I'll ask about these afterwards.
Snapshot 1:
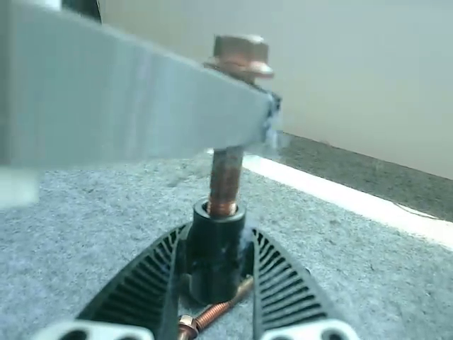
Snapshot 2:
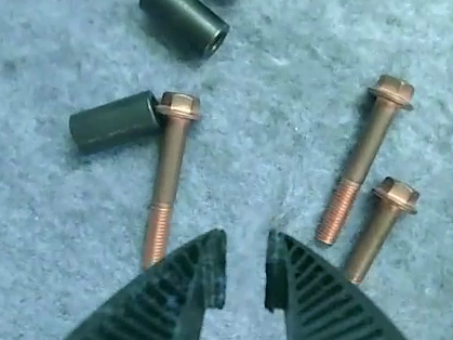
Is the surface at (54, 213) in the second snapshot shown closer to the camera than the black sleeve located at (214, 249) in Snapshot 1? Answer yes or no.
no
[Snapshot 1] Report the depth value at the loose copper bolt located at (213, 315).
roughly 23.4 cm
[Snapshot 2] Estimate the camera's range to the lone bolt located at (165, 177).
roughly 20.4 cm
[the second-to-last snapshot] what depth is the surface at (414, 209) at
roughly 36.0 cm
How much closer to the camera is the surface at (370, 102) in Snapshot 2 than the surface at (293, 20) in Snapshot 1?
25.0 cm
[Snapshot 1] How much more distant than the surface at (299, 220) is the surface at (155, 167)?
roughly 8.2 cm
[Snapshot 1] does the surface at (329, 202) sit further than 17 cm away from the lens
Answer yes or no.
yes
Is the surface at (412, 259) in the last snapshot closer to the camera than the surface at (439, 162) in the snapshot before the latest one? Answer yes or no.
yes
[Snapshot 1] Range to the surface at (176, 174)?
roughly 40.8 cm
